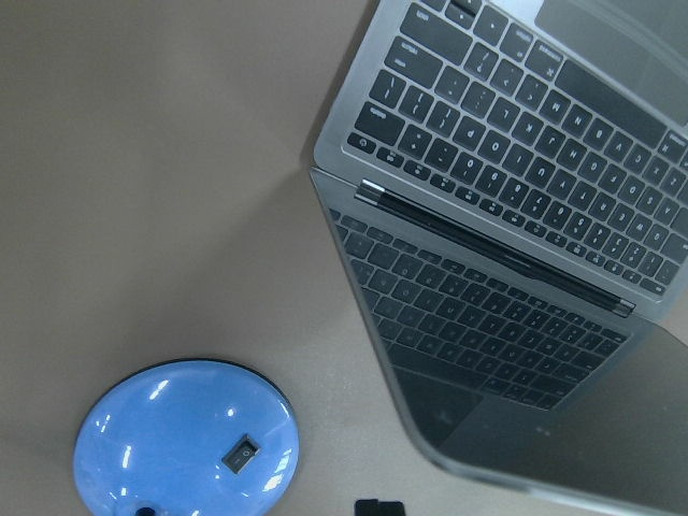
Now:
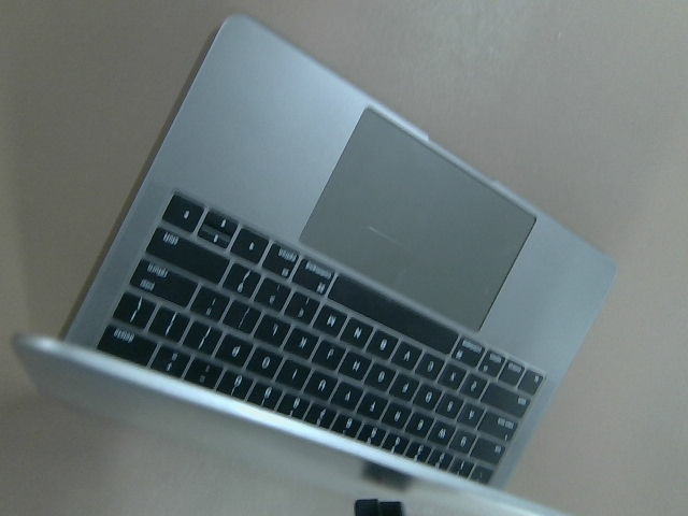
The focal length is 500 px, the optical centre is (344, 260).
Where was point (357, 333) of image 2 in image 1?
[577, 121]
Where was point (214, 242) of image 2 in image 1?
[460, 20]
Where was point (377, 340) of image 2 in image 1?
[594, 129]
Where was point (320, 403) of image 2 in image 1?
[538, 190]
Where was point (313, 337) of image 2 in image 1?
[538, 122]
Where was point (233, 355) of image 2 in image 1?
[468, 137]
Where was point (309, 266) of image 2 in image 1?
[541, 47]
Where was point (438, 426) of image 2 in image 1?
[637, 220]
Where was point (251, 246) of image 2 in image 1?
[492, 25]
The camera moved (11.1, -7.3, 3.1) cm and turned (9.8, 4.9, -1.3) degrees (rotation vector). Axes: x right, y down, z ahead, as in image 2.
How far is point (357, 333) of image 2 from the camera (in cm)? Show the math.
Same point in image 1: (577, 121)
Lens distortion: small
Without the rotation = (577, 121) rotated by (-9.8, -4.9, 1.3) degrees = (523, 217)
Parallax in x = 523 - 357 = 166 px
Pixels from centre = 523 - 344 = 179 px
Depth = (focal length · move right - pixels from centre · move ahead) / parallax = (500 · 11.1 - 179 · 3.1) / 166 = (5550 - 554.9) / 166 = 4995.1 / 166 = 30.1 cm
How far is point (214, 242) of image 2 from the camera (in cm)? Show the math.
Same point in image 1: (460, 20)
Lens distortion: small
Without the rotation = (460, 20) rotated by (-9.8, -4.9, 1.3) degrees = (414, 123)
Parallax in x = 414 - 214 = 200 px
Pixels from centre = 414 - 344 = 70 px
Depth = (focal length · move right - pixels from centre · move ahead) / parallax = (500 · 11.1 - 70 · 3.1) / 200 = (5550 - 217) / 200 = 5333 / 200 = 26.7 cm
